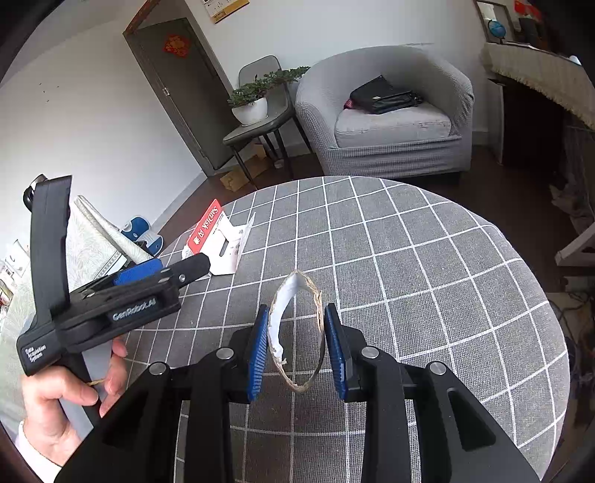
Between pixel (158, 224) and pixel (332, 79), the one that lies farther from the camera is pixel (158, 224).
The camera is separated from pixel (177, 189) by 2001 mm.
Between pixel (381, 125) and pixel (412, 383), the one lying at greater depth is pixel (381, 125).
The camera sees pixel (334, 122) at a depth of 825 mm.
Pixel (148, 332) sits 207 mm from the camera.
